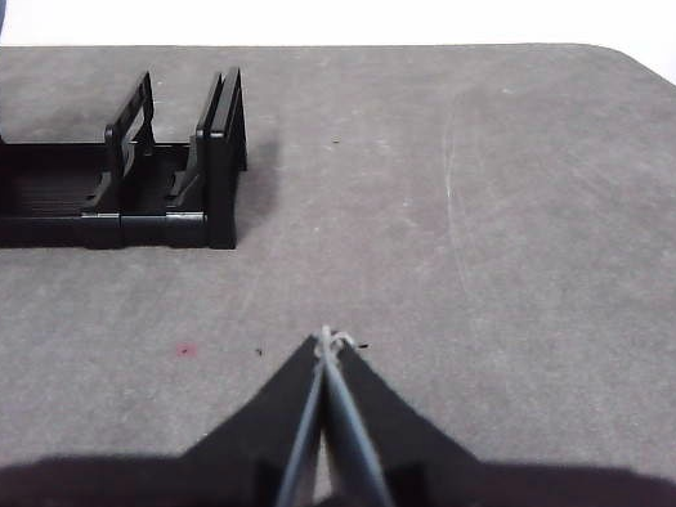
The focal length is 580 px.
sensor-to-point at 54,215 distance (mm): 350
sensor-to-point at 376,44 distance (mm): 721
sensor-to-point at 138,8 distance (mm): 670
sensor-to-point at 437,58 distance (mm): 683
